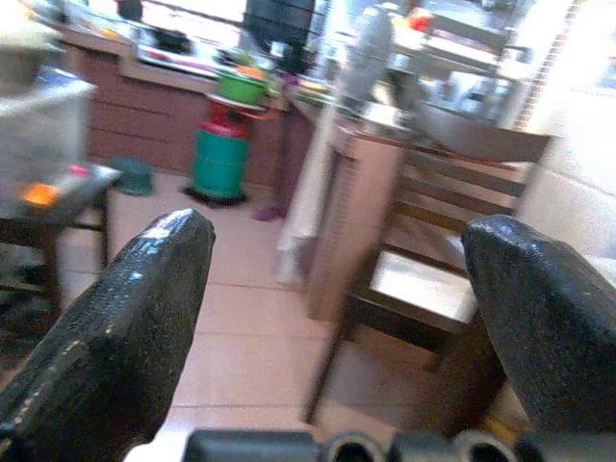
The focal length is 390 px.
Compared with the spot at <78, 168>, is the spot at <51, 254> farther from the camera? True or false?
=> False
what is distance of the spot at <534, 292> to the camera
Give it in centimeters. No need to be exact.
=> 7 cm
If I'm looking through this camera, how far away is the spot at <491, 31>? Give it in centimeters. No need to be exact.
=> 112 cm
